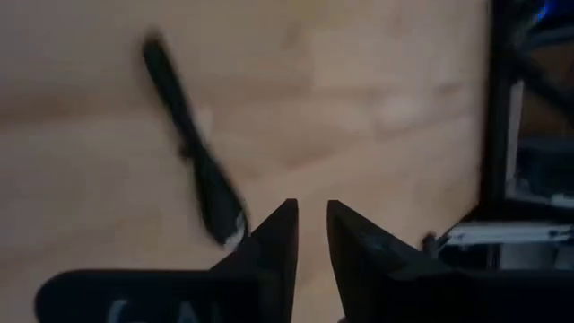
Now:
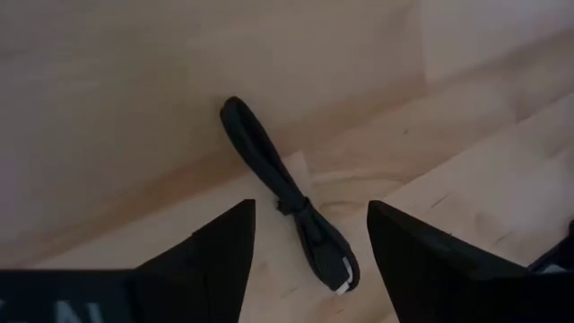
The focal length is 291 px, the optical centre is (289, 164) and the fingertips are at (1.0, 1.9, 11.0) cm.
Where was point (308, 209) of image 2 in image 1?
[207, 158]
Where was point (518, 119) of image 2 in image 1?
[378, 137]
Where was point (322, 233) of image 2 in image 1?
[219, 182]
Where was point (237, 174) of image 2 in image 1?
[148, 111]
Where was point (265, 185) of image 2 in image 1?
[174, 125]
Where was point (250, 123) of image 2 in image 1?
[168, 64]
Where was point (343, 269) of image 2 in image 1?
[232, 220]
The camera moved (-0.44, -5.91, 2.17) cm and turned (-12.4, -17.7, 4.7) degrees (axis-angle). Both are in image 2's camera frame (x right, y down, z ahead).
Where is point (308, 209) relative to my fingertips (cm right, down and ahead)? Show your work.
Same point in image 1: (207, 158)
Lens distortion: small
Without the rotation = (207, 158) rotated by (12.4, 17.7, -4.7) degrees = (296, 98)
Parallax in y = 98 - 209 = -111 px
Pixels from centre = 98 - 164 = -66 px
Depth = (focal length · move down - pixels from centre · move ahead) / parallax = (291 · (-5.91) - (-66) · 2.17) / (-111) = (-1719.81 - (-143.22)) / (-111) = -1576.59 / (-111) = 14.2 cm
Right of the camera = (x - centre x) · depth / focal length = (308 - 289) · 14.2 / 291 = 0.9 cm
Down from the camera = (y - centre y) · depth / focal length = (209 - 164) · 14.2 / 291 = 2.2 cm
Offset = (right, down, depth) - fingertips = (0.9, 2.2, 14.2) - (1.0, 1.9, 11.0) = (-0.1, 0.3, 3.2) cm
Between the fingers? no
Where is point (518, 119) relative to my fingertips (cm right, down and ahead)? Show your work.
Same point in image 1: (378, 137)
Lens distortion: small
Without the rotation = (378, 137) rotated by (12.4, 17.7, -4.7) degrees = (493, 47)
Parallax in y = 47 - 119 = -72 px
Pixels from centre = 47 - 164 = -117 px
Depth = (focal length · move down - pixels from centre · move ahead) / parallax = (291 · (-5.91) - (-117) · 2.17) / (-72) = (-1719.81 - (-253.89)) / (-72) = -1465.92 / (-72) = 20.4 cm
Right of the camera ≈ 16.3 cm
Down from the camera ≈ -3.2 cm
Offset = (right, down, depth) - fingertips = (16.3, -3.2, 20.4) - (1.0, 1.9, 11.0) = (15.3, -5.1, 9.4) cm
Between the fingers? no
